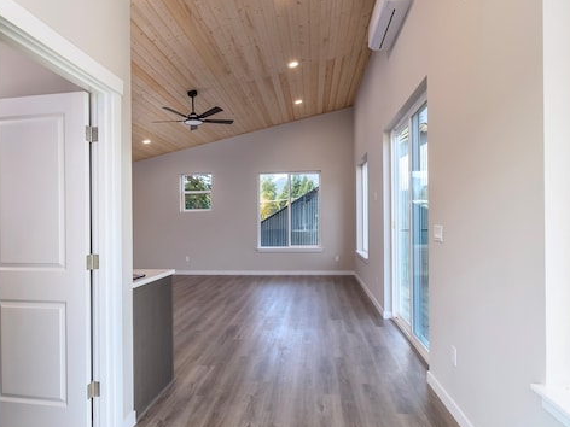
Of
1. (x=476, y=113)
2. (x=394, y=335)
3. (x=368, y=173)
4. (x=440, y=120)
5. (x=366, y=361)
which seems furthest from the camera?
(x=368, y=173)

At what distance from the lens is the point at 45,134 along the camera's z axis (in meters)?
1.93

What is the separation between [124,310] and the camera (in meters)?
2.04

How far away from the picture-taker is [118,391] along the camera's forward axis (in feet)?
6.41

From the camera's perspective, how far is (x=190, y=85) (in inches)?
189

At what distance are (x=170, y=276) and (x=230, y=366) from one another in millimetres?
952

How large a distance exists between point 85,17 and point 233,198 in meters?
6.37

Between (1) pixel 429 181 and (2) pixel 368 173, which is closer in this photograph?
(1) pixel 429 181

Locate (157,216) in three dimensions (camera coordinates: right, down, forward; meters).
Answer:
(-3.01, 0.07, 8.28)

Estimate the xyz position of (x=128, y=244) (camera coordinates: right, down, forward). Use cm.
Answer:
(-94, 18, 209)

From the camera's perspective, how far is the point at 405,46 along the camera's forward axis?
3.27m

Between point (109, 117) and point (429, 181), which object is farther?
point (429, 181)

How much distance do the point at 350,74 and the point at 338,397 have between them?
4874 mm

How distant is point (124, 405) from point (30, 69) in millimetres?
2020

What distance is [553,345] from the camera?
137 centimetres

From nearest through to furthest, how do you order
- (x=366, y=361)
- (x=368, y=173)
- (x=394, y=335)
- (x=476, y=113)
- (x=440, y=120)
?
(x=476, y=113) → (x=440, y=120) → (x=366, y=361) → (x=394, y=335) → (x=368, y=173)

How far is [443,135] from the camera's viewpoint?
2383mm

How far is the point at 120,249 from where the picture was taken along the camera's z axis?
1974 millimetres

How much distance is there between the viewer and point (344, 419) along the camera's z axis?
7.15 ft

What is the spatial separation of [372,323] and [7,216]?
3676 millimetres

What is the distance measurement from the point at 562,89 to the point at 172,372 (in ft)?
9.31

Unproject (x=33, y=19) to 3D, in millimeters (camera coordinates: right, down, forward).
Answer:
(-1006, -773, 1394)

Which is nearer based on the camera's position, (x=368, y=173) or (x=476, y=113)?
(x=476, y=113)
